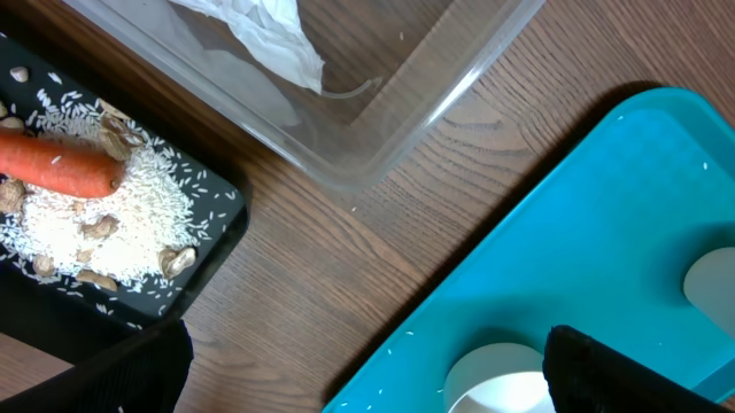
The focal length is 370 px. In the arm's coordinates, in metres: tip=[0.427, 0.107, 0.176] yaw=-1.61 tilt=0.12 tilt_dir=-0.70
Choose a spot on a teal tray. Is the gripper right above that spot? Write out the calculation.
Teal tray: pixel (582, 259)
Spot straight below the gripper: (349, 164)
Offset right in the image ~ 0.186 m
Offset up in the image ~ -0.078 m
Image right, in the arm's axes = (cos(yaw), sin(yaw)) = (cos(-1.61), sin(-1.61)) = (-0.039, -0.999)
Image up, in the arm's axes = (-sin(yaw), cos(yaw)) = (0.999, -0.039)
Move = offset right * image right + offset up * image up = 0.186 * (-0.039, -0.999) + (-0.078) * (0.999, -0.039) = (-0.085, -0.183) m
Goal = tip + move = (0.427, 0.107) + (-0.085, -0.183) = (0.342, -0.076) m
Length of the move = sqrt((-0.085)**2 + (-0.183)**2) = 0.202 m
Lined up (within 0.02 m)? 0.202 >= 0.02, so no
